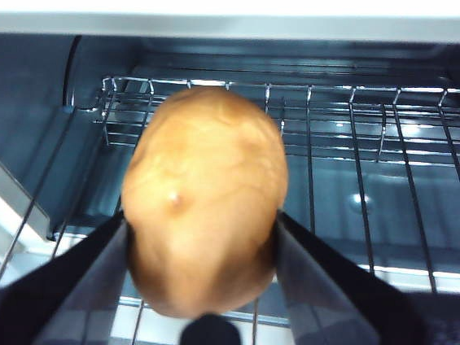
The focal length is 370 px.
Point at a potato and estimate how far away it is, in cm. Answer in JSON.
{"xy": [203, 199], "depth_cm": 10.5}
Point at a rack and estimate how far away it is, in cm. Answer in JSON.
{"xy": [362, 150], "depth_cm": 25.8}
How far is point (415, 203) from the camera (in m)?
0.22
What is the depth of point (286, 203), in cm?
23.9
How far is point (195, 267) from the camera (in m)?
0.10
